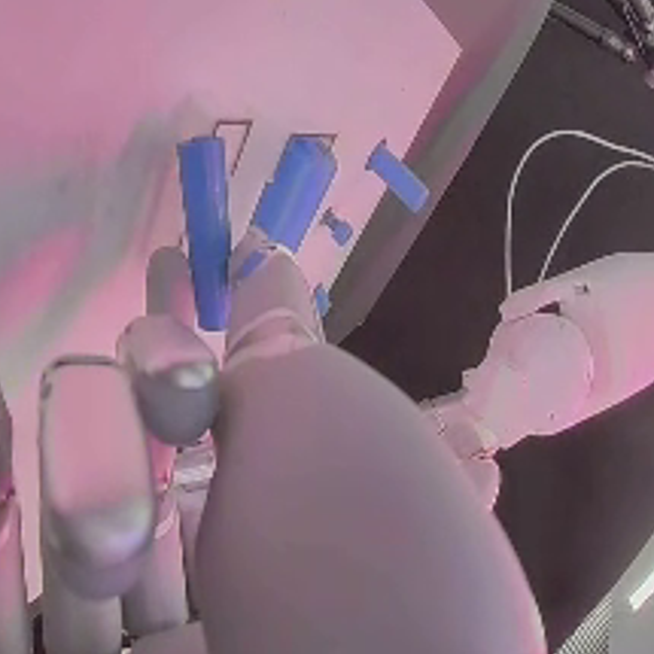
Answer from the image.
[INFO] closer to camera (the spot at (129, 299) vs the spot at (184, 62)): the spot at (184, 62)
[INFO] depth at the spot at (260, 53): 0.136 m
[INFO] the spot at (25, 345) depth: 0.113 m
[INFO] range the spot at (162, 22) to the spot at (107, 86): 0.021 m
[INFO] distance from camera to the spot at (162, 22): 0.095 m
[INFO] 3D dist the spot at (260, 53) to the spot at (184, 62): 0.035 m
